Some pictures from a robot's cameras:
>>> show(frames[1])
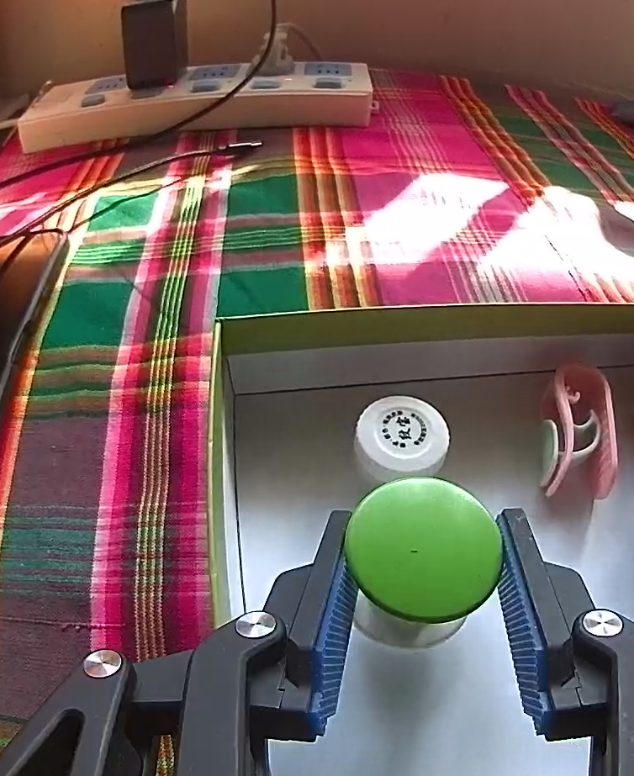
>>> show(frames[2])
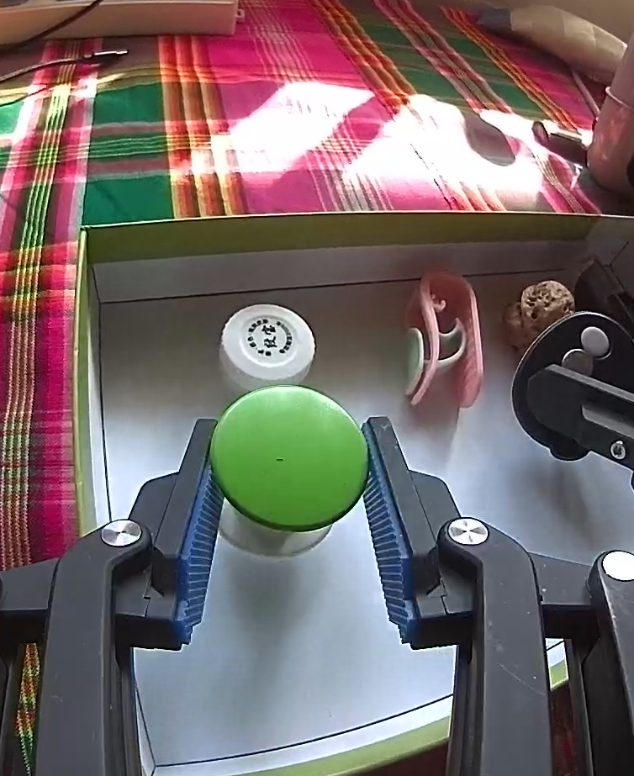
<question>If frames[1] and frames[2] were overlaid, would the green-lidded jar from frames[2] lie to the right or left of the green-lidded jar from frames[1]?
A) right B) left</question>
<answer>B) left</answer>
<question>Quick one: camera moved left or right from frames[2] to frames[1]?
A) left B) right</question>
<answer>A) left</answer>
